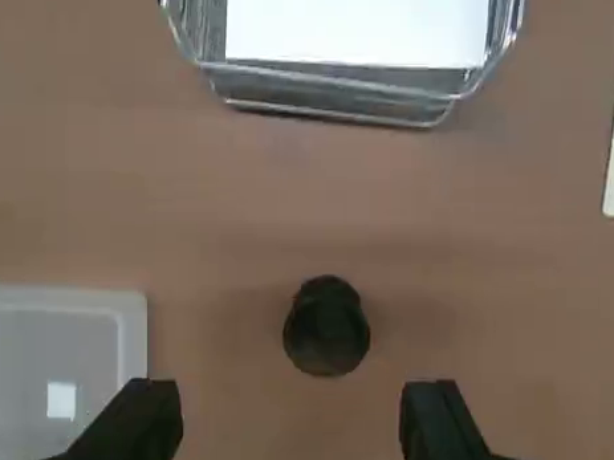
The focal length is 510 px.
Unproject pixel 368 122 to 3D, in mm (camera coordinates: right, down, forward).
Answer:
(69, -122, 581)

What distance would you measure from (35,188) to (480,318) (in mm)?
553

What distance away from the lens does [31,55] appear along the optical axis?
58.8cm

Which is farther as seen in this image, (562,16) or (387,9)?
(562,16)

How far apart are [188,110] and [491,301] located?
1.381ft

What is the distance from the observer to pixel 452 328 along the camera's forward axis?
617mm

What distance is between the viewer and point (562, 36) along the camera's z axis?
558mm

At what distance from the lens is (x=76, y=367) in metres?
0.646

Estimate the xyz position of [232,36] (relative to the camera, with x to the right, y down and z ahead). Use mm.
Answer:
(-61, -159, 421)

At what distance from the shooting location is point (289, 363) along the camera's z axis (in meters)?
0.633

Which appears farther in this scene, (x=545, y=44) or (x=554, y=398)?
(x=554, y=398)

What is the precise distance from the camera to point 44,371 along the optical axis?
64.9cm

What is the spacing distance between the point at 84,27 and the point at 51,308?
0.312m

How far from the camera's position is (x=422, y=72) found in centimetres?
42.0

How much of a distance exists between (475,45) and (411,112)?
105 millimetres

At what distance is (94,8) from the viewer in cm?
57.7

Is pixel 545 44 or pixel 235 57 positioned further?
pixel 545 44
